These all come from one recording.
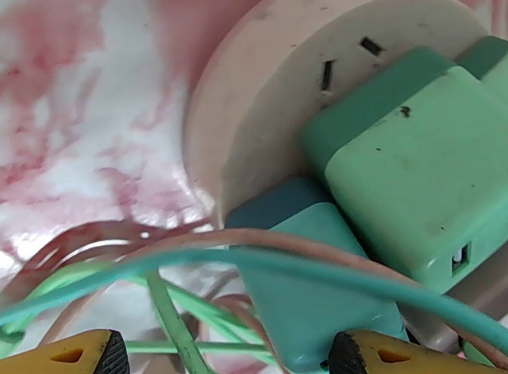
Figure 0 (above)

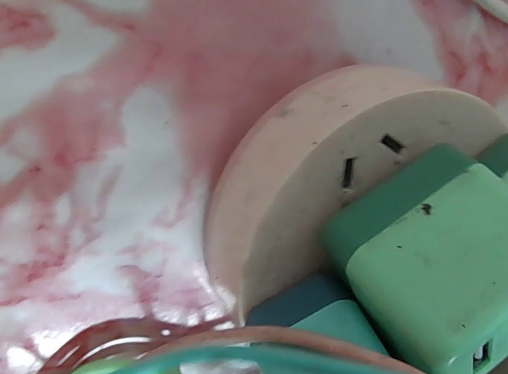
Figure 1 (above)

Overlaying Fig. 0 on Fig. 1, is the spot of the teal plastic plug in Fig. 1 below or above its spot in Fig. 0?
Below.

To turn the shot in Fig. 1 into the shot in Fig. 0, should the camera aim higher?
No.

